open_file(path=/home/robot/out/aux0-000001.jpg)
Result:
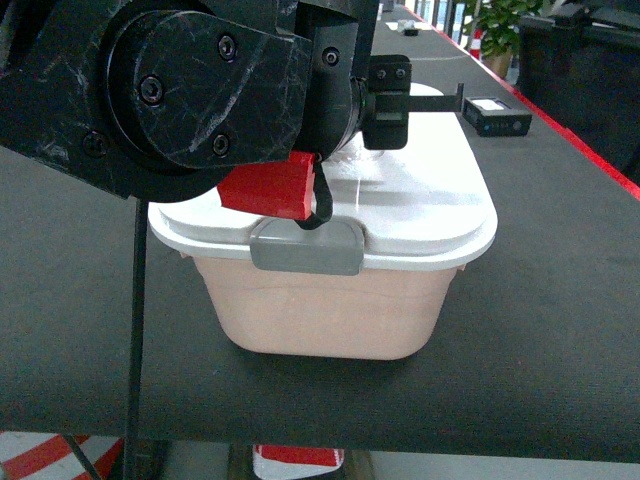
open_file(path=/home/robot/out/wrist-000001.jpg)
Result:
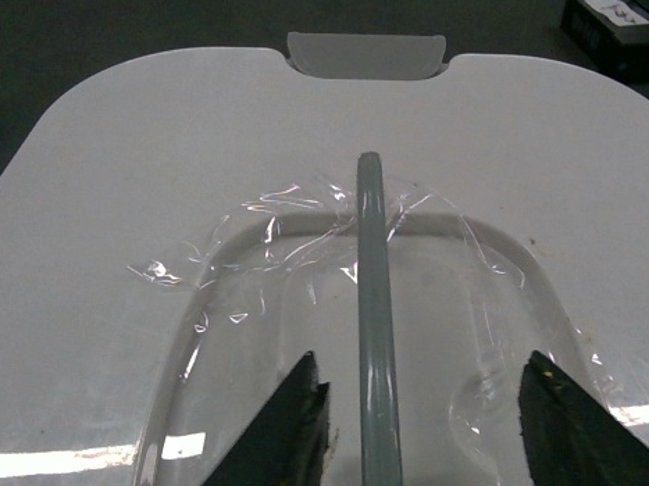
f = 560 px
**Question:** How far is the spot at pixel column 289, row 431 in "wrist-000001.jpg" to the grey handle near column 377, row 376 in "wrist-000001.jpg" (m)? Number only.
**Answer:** 0.020

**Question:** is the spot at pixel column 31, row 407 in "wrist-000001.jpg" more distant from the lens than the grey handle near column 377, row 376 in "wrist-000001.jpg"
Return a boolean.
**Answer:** true

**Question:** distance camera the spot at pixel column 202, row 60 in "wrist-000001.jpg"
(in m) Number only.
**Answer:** 0.198

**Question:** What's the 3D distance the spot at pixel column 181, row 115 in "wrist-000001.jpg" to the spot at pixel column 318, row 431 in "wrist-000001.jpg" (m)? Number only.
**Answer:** 0.136

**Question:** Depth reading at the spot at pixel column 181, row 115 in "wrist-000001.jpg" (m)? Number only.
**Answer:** 0.194

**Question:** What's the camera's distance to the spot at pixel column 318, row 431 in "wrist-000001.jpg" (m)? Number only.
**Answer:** 0.088

